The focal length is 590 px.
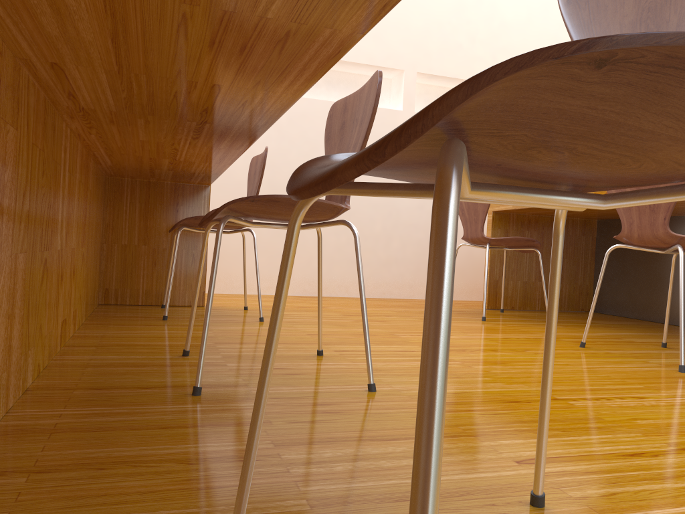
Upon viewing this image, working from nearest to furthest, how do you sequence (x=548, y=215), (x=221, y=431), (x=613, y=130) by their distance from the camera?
1. (x=613, y=130)
2. (x=221, y=431)
3. (x=548, y=215)

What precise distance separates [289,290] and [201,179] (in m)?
1.26

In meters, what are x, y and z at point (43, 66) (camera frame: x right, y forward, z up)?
(-0.47, 0.94, 0.30)

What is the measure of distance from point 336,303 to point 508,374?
180 centimetres

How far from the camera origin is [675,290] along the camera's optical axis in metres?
3.02

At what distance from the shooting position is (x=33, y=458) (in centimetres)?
77

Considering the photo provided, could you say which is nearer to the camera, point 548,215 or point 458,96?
point 458,96

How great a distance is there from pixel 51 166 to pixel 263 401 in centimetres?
93

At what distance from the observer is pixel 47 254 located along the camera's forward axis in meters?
1.26

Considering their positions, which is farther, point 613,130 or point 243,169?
point 243,169

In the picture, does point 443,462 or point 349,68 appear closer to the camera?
point 443,462

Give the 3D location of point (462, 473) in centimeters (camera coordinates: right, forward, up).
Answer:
(16, 80, -29)

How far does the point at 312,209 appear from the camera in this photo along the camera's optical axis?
1.23m

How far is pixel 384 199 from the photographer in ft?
12.4

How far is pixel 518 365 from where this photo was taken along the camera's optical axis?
1647mm

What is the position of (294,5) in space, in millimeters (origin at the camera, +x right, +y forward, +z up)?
(-53, 652, 276)

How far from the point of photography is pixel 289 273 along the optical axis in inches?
22.0

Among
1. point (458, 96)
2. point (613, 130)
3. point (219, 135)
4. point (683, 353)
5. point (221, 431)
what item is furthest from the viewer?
point (683, 353)

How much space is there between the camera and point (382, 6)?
0.64m

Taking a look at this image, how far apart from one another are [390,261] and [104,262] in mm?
1821

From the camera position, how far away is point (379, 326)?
233 centimetres

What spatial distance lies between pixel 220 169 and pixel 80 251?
1.83ft

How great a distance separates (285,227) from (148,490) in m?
0.76
